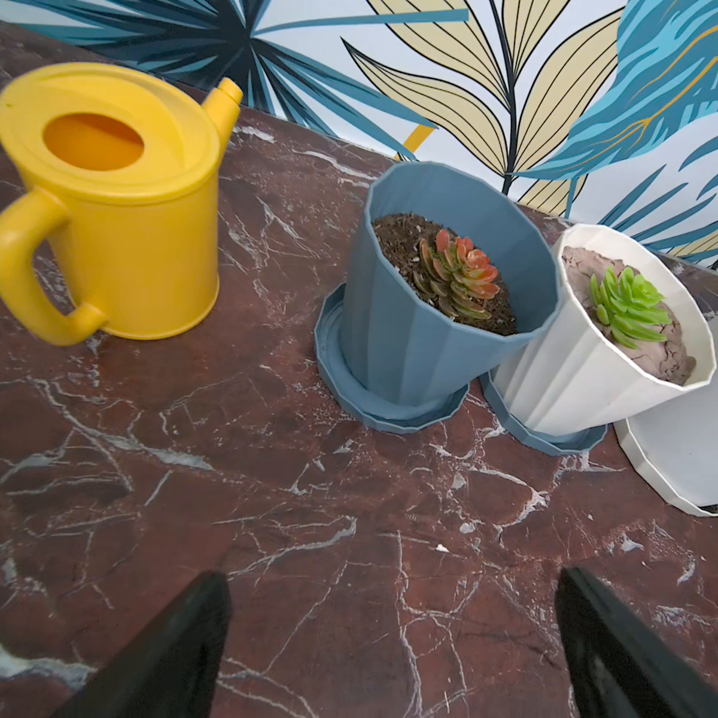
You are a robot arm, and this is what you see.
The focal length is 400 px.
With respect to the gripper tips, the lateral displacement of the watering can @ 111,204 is 13 cm to the left.
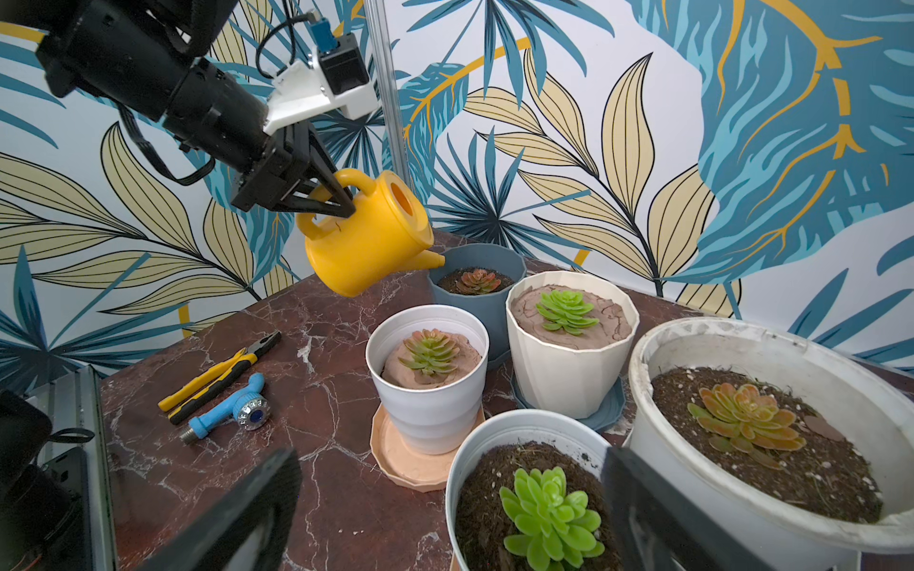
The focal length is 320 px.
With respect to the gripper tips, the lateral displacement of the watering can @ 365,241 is 9 cm to the left.
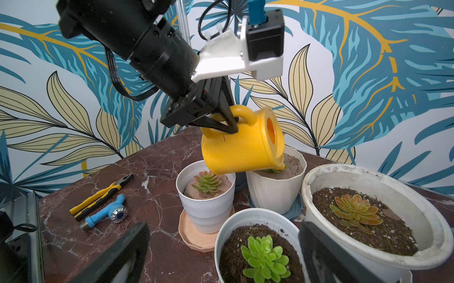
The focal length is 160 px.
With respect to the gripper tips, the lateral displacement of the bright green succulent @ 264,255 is 5 cm to the right.
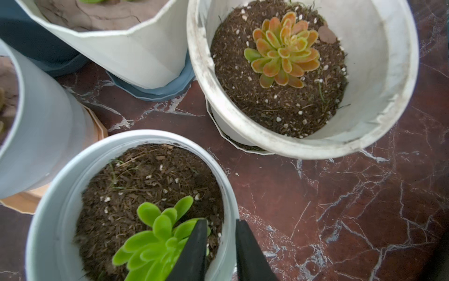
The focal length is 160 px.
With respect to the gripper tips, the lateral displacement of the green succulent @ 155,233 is 5 cm to the left.
